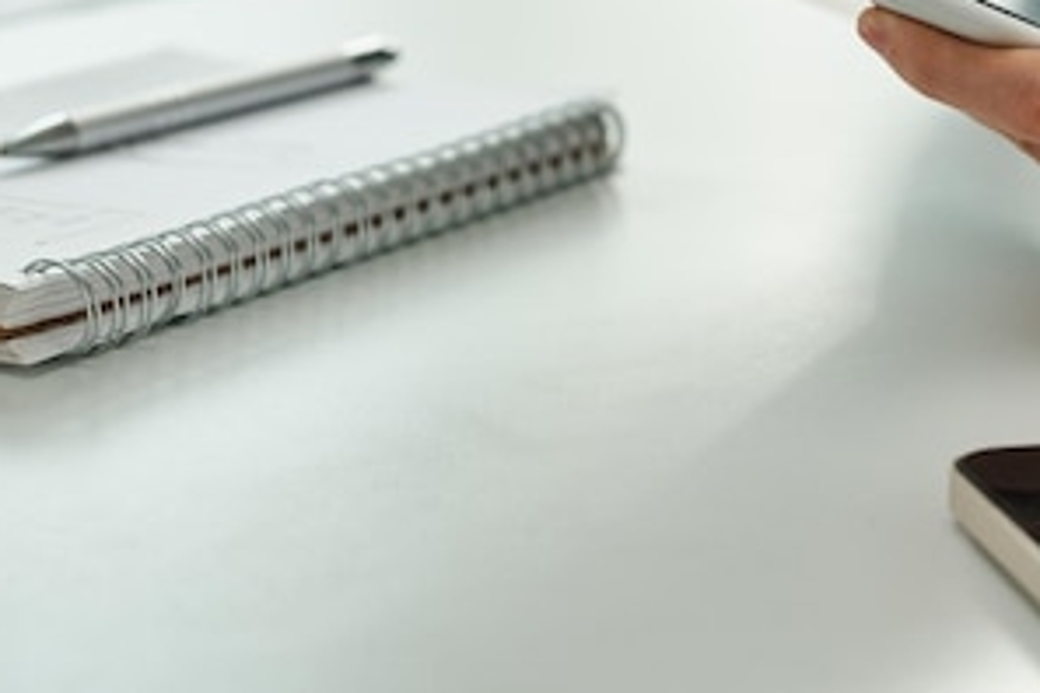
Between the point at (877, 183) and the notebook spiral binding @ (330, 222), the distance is 15 cm.
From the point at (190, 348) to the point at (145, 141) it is 10 cm.
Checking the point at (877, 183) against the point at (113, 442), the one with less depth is the point at (113, 442).
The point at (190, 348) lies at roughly 88 cm from the camera.
